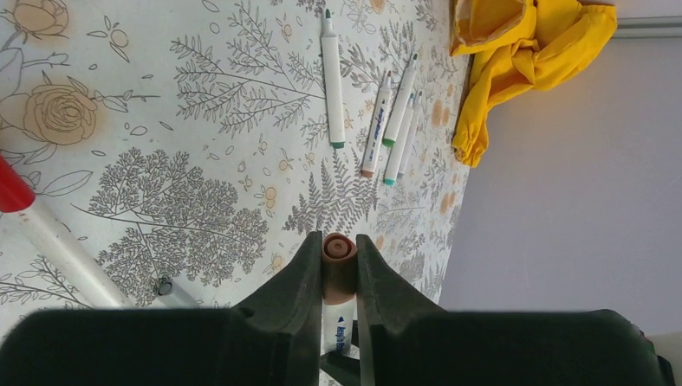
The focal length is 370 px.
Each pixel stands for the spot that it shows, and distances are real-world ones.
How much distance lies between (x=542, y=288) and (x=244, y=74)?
0.691m

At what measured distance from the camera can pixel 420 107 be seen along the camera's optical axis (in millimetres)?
478

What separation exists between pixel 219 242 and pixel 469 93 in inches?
19.55

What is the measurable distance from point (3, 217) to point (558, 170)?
2.553 feet

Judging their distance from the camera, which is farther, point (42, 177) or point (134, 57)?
point (134, 57)

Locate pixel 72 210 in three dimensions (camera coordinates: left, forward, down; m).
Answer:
(0.125, 0.174, 0.008)

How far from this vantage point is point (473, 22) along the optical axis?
1.626 feet

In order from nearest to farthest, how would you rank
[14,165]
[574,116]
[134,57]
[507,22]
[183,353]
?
[183,353], [14,165], [134,57], [507,22], [574,116]

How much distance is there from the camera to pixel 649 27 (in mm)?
637

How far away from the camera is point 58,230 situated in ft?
0.532

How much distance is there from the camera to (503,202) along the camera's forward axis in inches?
29.36

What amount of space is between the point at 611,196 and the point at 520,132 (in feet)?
0.647

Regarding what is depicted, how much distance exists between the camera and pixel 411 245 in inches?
21.83

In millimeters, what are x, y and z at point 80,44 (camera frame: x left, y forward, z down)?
(114, 164, -65)

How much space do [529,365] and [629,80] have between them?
82.5 cm

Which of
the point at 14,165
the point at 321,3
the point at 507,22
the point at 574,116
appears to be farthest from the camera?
the point at 574,116

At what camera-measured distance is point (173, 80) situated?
0.202 m

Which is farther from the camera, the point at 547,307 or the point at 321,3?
the point at 547,307

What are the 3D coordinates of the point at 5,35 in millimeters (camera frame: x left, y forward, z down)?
(128, 144, -60)

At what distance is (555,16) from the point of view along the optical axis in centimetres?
59.6

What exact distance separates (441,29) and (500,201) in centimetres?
40.1

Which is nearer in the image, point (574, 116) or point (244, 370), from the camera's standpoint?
point (244, 370)

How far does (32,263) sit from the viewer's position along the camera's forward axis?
16.6cm
